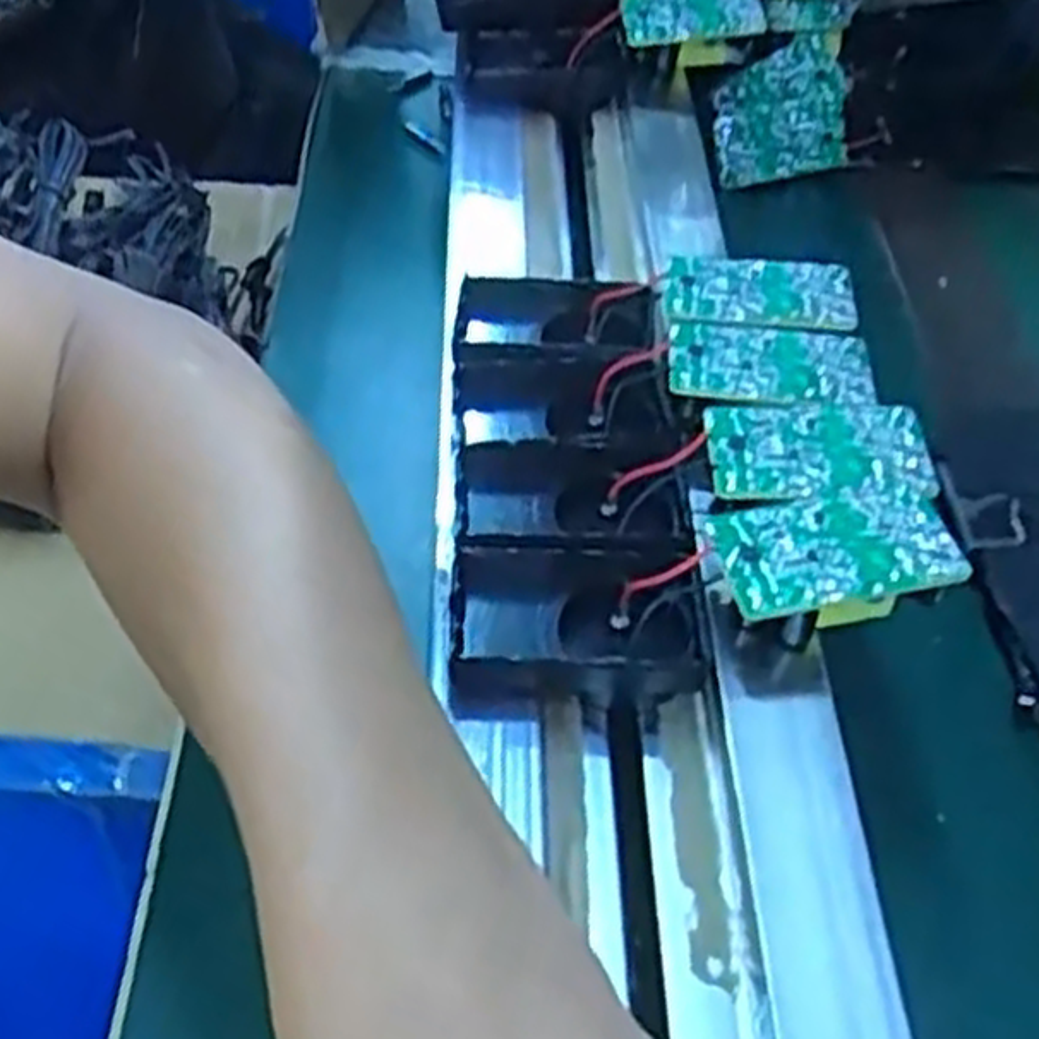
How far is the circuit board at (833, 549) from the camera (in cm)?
34.7
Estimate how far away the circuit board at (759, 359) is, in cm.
40.2
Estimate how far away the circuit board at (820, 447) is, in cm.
37.3
